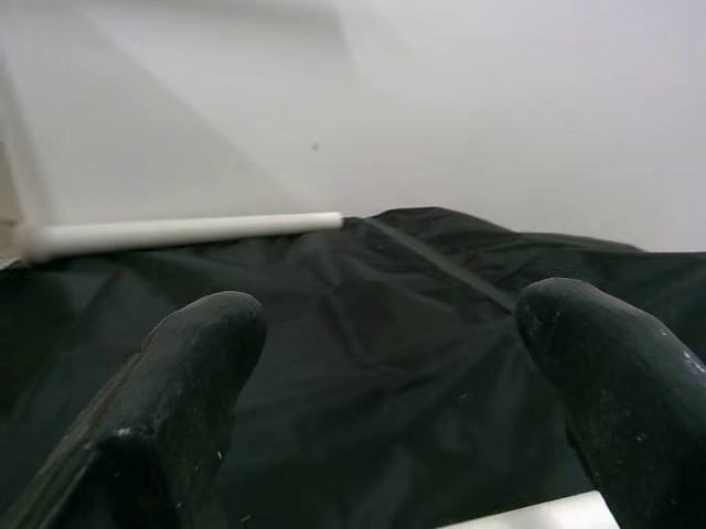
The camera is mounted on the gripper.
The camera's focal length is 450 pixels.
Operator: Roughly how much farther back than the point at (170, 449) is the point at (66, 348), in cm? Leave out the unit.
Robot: 23.6
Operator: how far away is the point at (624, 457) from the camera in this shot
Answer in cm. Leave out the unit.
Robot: 6.8
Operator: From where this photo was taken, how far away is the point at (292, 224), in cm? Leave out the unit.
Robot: 58.7
